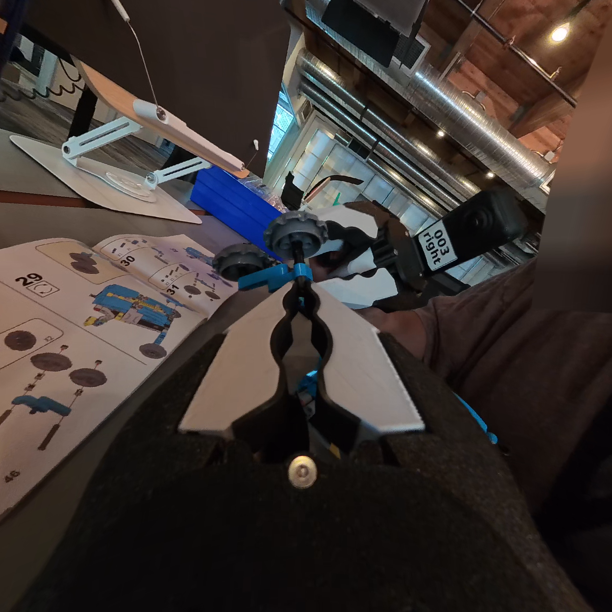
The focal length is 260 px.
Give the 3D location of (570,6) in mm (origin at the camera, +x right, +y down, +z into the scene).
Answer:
(2286, -2595, 2222)

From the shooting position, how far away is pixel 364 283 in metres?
0.189

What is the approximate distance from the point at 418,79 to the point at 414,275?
155.30 inches

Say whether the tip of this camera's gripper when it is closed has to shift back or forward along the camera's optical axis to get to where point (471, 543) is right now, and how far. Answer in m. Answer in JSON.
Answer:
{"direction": "back", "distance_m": 0.110}

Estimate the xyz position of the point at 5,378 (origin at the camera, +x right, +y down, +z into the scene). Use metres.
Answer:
(-0.146, 0.035, 0.125)

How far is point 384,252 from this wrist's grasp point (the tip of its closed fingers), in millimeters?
111

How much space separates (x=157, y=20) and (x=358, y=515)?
443 millimetres

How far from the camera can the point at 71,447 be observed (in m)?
0.120

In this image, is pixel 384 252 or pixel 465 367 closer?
pixel 384 252

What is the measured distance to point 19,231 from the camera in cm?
21.1

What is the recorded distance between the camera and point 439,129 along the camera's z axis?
14.627 ft

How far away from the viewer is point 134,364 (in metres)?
0.168

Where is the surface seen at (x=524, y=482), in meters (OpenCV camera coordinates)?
(0.219, 0.177, 0.257)

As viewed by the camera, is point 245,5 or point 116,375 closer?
point 116,375

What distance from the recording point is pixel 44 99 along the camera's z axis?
287.4 centimetres

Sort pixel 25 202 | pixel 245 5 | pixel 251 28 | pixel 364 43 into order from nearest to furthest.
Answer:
pixel 25 202 → pixel 245 5 → pixel 251 28 → pixel 364 43

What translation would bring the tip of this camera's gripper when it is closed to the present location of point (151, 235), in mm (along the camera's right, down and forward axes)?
(-209, -81, 194)

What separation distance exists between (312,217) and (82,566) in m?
0.147

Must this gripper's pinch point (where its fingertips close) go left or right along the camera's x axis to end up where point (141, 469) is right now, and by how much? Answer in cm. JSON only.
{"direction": "left", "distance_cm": 3.6}

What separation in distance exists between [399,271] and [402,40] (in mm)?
3915

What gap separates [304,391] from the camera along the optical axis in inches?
7.42

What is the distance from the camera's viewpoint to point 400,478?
5.1 centimetres

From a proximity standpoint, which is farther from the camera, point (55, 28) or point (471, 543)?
point (55, 28)

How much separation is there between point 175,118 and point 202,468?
38.2cm

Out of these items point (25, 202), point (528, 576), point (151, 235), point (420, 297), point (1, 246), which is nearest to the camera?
point (528, 576)

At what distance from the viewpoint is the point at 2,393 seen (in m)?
0.120

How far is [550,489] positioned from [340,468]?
31.7 centimetres
